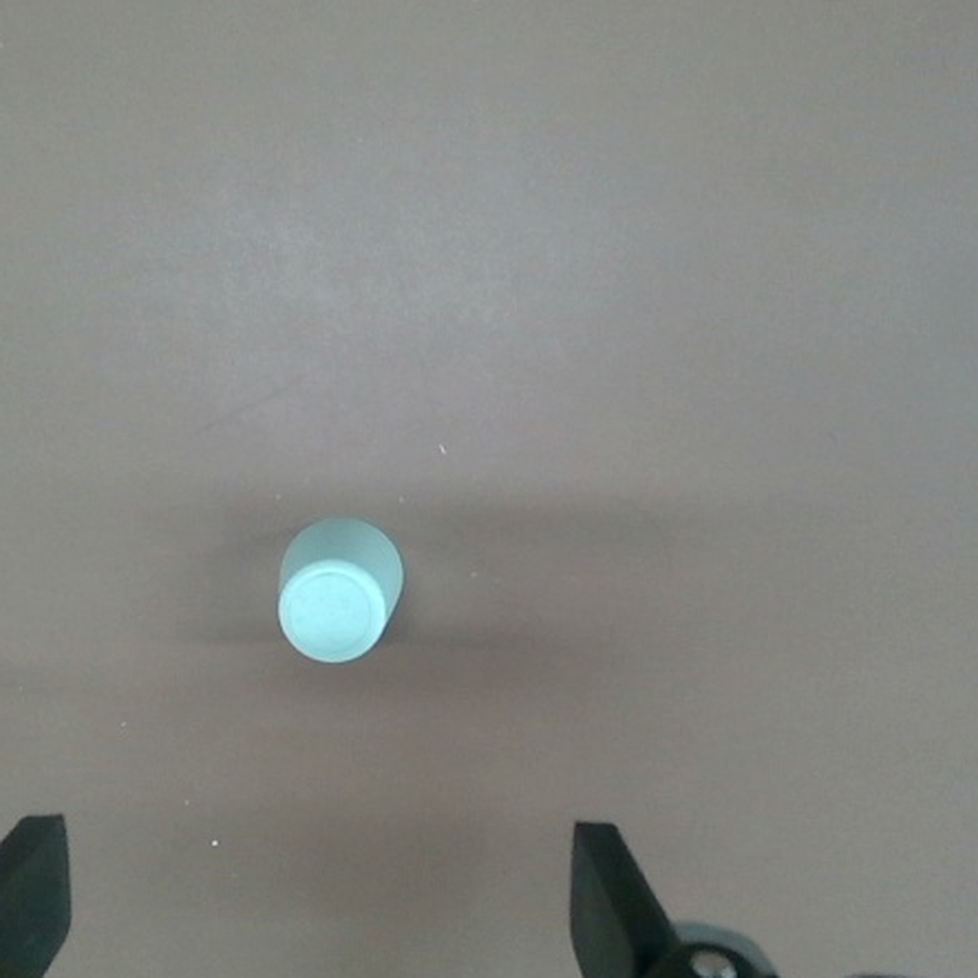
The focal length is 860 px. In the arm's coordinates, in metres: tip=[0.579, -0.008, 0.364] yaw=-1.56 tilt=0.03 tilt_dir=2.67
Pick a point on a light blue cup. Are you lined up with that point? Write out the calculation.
Light blue cup: pixel (343, 572)
Going straight down, the gripper lands at: (368, 559)
Offset right in the image: about -0.013 m
Offset up in the image: about -0.004 m
Image right, in the arm's axes = (cos(yaw), sin(yaw)) = (cos(-1.56), sin(-1.56)) = (0.011, -1.000)
Image up, in the arm's axes = (-sin(yaw), cos(yaw)) = (1.000, 0.011)
Move = offset right * image right + offset up * image up = -0.013 * (0.011, -1.000) + (-0.004) * (1.000, 0.011) = (-0.004, 0.013) m
Target = tip + move = (0.579, -0.008) + (-0.004, 0.013) = (0.575, 0.005) m
Length of the move = sqrt((-0.004)^2 + 0.013^2) = 0.014 m
Lined up (within 0.02 m)? 0.014 < 0.02, so yes
